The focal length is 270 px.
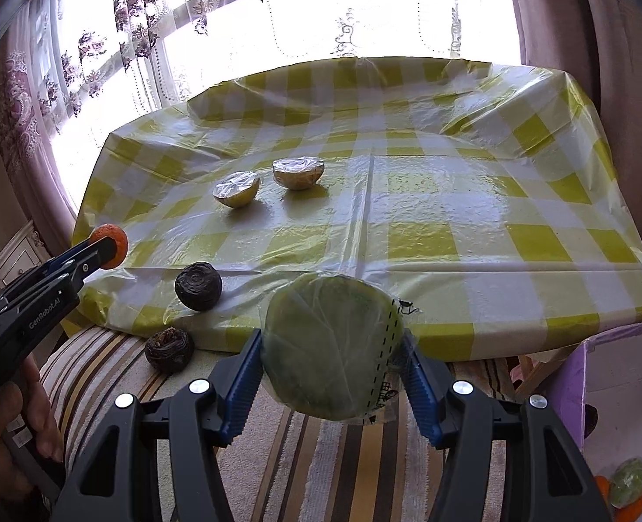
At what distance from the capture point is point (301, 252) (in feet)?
0.76

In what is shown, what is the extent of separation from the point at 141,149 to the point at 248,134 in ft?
0.81

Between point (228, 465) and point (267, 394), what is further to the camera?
point (267, 394)

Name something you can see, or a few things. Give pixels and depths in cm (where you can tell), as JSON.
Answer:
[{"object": "checked tablecloth", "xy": [460, 222], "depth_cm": 22.2}, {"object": "purple box", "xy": [626, 389]}, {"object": "rug", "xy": [329, 459], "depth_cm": 10.5}, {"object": "wrapped green fruit", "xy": [331, 348], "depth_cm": 9.9}]

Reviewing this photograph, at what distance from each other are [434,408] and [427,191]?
255 mm

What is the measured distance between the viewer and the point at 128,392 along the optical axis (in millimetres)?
145

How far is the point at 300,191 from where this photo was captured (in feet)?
1.07

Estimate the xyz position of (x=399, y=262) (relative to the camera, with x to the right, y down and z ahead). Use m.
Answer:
(0.060, 0.001, 0.200)

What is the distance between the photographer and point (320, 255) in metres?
0.22

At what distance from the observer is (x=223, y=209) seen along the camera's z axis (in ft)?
1.10

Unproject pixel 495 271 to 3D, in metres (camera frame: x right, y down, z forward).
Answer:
(0.131, 0.007, 0.172)

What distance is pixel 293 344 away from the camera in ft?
0.34

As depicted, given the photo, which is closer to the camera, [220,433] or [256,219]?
[220,433]

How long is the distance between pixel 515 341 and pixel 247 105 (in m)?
0.69

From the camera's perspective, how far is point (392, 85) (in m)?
0.53

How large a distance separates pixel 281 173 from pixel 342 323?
0.794ft

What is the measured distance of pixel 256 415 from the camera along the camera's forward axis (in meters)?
0.13

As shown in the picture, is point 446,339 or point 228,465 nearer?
point 228,465
